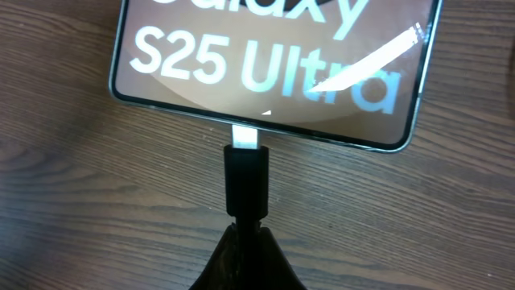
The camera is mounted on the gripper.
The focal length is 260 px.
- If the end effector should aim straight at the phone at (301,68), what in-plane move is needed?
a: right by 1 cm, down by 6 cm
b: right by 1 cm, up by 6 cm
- b
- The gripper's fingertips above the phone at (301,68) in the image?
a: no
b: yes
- a
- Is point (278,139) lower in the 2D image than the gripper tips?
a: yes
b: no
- b
